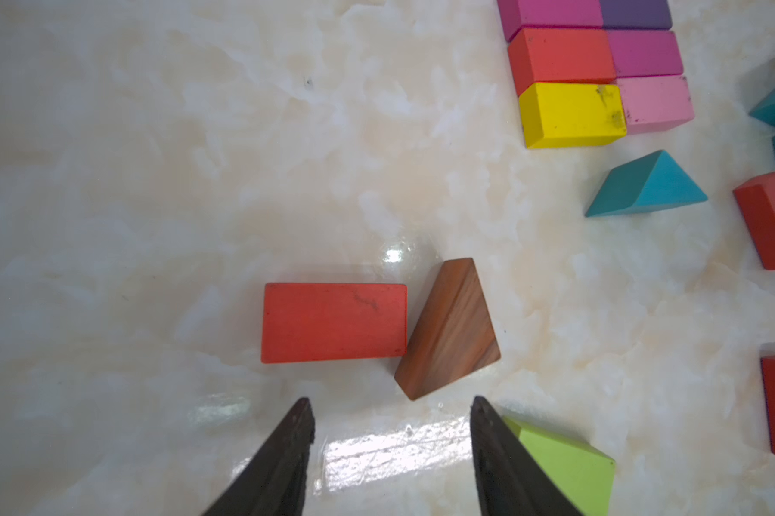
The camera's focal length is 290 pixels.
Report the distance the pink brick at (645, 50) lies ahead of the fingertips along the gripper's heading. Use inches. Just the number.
6.0
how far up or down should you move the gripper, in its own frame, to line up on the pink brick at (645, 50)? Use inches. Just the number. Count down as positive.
-4.4
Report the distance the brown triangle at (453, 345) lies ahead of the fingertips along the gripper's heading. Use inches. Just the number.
1.1
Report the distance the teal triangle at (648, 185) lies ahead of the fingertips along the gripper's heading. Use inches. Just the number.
3.4
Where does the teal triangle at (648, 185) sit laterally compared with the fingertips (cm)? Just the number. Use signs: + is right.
13.3
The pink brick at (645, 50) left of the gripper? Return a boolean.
false
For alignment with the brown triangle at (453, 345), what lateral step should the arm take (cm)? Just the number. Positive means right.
2.4
